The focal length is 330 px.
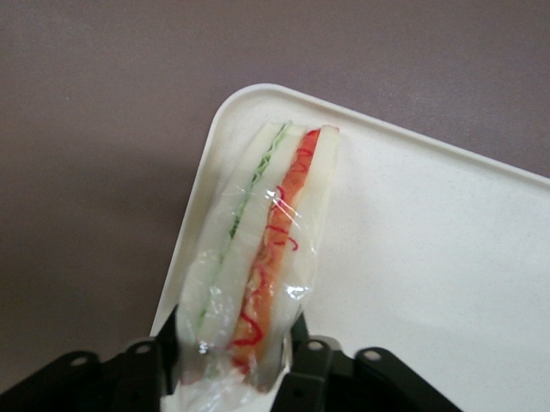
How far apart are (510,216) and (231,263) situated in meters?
0.17

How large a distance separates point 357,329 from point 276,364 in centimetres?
10.4

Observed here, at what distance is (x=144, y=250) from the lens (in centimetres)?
23.0

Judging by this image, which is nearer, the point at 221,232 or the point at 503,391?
the point at 221,232

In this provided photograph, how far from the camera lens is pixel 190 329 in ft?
0.42

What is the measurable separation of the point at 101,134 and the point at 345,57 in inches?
6.53

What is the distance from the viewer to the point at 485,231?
7.98 inches

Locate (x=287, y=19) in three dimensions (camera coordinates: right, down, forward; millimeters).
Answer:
(6, -116, 200)

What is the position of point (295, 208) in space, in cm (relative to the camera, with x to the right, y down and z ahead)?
(0.8, -0.1, 15.5)

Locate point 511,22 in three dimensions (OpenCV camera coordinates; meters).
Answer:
(0.132, -0.106, 0.188)

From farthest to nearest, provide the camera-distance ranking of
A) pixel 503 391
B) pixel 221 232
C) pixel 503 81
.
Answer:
pixel 503 391 > pixel 503 81 > pixel 221 232

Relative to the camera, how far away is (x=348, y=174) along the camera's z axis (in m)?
0.21

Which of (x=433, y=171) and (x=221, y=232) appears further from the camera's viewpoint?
(x=433, y=171)

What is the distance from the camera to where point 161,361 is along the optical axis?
4.32 inches

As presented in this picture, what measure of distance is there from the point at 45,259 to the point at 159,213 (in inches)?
3.74

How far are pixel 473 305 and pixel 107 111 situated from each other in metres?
0.27

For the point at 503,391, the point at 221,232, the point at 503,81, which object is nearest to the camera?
the point at 221,232

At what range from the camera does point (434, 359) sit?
0.710 feet

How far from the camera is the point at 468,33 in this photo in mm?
191

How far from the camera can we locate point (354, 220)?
0.21 m

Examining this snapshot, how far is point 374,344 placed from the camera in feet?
0.72

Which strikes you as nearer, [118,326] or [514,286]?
[514,286]

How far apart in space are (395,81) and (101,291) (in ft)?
0.80
